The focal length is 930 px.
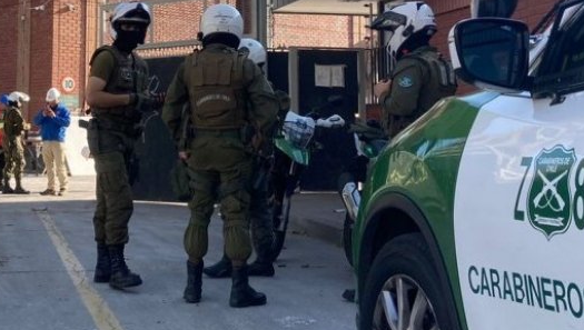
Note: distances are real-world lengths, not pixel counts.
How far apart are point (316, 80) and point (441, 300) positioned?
1063 centimetres

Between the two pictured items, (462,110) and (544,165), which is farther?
(462,110)

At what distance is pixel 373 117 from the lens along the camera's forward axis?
1381cm

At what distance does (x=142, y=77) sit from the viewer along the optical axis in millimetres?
7163

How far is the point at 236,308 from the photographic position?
21.0 ft

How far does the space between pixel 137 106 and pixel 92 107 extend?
1.08 ft

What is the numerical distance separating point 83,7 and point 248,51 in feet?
61.4

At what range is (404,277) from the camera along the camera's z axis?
3538 mm

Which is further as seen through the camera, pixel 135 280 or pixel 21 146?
pixel 21 146

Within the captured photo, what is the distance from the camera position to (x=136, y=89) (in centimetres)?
705

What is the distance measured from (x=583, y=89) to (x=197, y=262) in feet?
13.4

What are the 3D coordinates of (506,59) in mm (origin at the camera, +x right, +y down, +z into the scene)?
(696, -342, 3063)

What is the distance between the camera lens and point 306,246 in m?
9.89

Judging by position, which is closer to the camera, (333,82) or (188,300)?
(188,300)

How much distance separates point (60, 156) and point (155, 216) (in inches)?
161

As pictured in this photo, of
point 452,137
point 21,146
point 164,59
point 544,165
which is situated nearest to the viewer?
point 544,165

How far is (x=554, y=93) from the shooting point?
291 cm

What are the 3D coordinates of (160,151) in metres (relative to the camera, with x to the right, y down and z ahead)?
(-1.95, -0.20, 13.79)

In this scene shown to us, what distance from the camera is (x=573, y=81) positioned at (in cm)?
290

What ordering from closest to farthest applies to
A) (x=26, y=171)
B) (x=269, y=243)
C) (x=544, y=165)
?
1. (x=544, y=165)
2. (x=269, y=243)
3. (x=26, y=171)

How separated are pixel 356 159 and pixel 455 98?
3543 mm

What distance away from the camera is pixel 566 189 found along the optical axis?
101 inches

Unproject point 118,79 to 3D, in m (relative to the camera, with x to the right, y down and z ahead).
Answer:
(-1.29, -0.64, 6.91)
